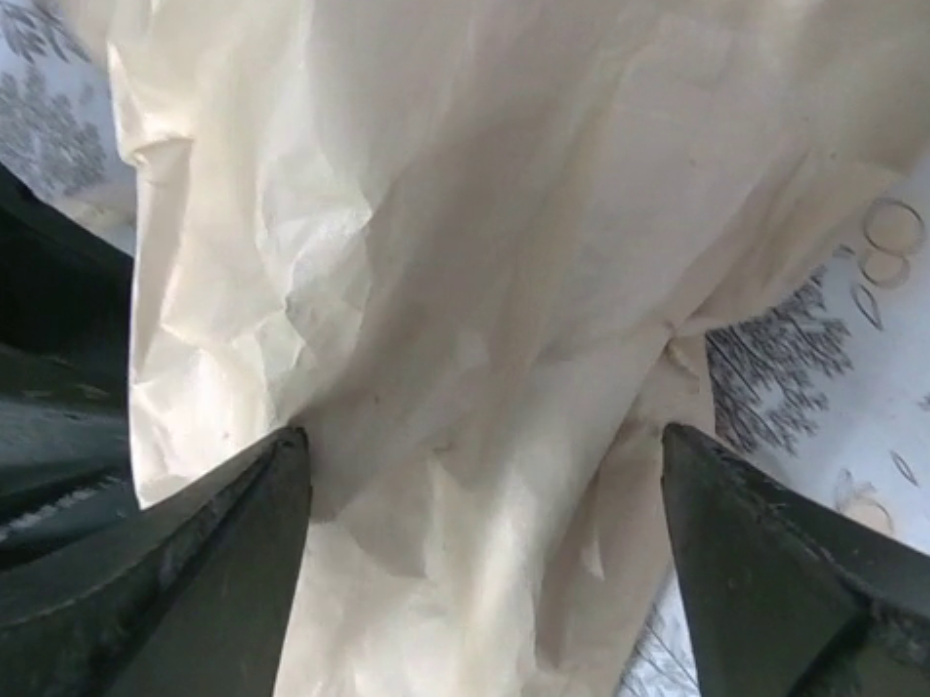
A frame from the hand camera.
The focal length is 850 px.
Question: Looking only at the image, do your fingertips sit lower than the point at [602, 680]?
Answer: no

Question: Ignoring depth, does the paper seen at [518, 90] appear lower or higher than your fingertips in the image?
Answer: higher

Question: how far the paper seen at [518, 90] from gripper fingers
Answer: roughly 6.0 cm

